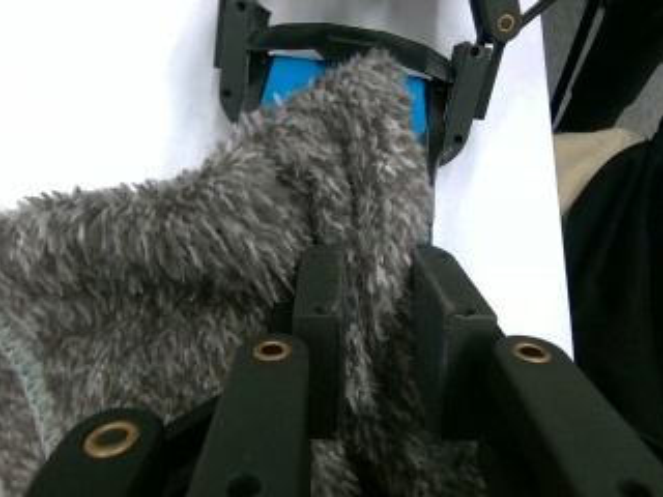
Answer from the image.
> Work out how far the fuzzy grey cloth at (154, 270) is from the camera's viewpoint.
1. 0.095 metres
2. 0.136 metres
1.
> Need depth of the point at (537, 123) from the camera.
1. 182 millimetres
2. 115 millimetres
1.
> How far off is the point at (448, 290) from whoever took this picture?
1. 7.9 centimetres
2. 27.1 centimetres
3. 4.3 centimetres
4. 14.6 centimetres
1.
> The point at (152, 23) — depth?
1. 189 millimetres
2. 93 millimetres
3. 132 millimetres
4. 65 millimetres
1.
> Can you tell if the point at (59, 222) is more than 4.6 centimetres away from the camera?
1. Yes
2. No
1.
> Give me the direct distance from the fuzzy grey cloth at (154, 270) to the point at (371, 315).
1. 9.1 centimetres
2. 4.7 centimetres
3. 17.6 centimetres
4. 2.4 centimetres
2.
